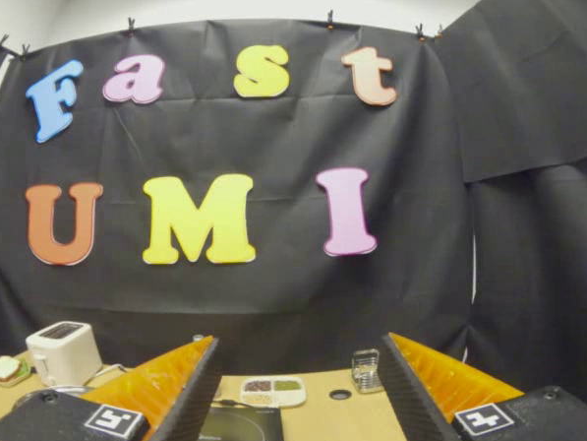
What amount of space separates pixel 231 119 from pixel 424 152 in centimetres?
67.9

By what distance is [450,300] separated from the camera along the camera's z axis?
963 millimetres

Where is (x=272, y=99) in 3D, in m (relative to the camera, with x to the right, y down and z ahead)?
(-0.073, -0.479, 1.050)

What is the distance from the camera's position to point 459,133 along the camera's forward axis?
3.349 ft

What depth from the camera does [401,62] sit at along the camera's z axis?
1.111m

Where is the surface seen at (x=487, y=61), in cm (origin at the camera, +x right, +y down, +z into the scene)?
(67.3, -62.6, 82.7)

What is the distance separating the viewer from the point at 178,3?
1129 millimetres

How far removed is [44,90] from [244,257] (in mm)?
1171

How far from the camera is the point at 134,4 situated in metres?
1.124

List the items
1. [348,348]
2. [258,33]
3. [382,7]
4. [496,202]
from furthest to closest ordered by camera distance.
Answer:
[382,7], [258,33], [348,348], [496,202]

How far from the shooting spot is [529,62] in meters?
0.641

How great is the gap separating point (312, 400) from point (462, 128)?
1.092m

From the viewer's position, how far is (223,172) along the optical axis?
1.003 m

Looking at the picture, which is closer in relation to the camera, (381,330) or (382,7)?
(381,330)

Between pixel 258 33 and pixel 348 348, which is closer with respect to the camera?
pixel 348 348

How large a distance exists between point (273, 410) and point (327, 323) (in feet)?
1.502

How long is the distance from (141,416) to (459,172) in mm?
1158

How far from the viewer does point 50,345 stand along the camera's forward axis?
0.554 metres

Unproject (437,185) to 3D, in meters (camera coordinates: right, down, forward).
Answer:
(0.489, -0.134, 1.009)

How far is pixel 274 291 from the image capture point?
96.3 centimetres

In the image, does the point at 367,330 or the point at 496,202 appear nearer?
the point at 496,202

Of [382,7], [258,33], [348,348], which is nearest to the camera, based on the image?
[348,348]

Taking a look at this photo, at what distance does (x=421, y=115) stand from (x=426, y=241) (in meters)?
0.525
